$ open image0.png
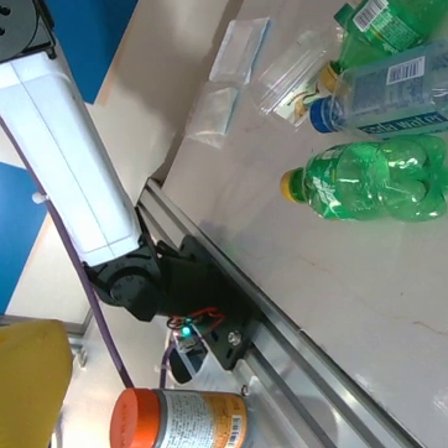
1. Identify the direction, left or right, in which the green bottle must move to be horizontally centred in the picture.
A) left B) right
A
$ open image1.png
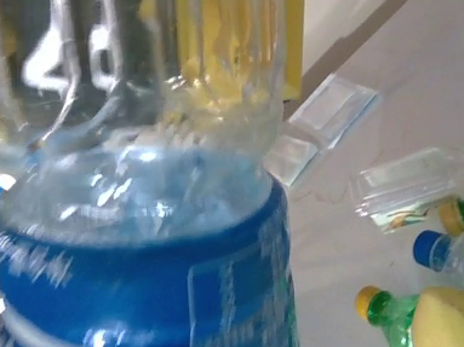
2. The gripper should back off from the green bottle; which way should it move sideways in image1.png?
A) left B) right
A
